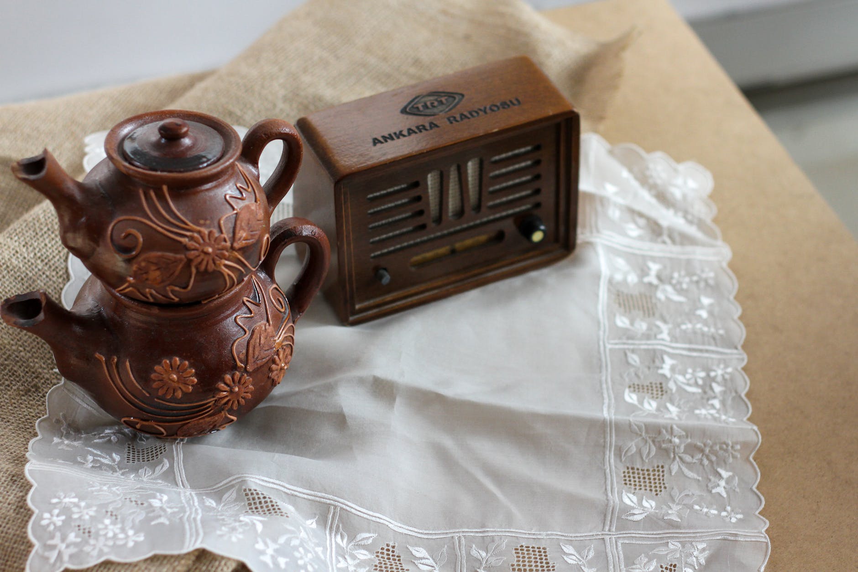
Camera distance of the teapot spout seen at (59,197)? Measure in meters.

0.599 m, roughly.

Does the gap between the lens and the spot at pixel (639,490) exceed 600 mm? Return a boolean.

True

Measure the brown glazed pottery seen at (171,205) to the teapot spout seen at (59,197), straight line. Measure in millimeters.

The distance is about 51 mm.

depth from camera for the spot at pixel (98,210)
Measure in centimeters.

It's about 60.5 cm away.

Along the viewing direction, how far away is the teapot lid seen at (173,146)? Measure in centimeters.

Close to 61.1 cm.

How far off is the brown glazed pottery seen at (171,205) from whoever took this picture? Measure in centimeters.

About 60.6 cm.

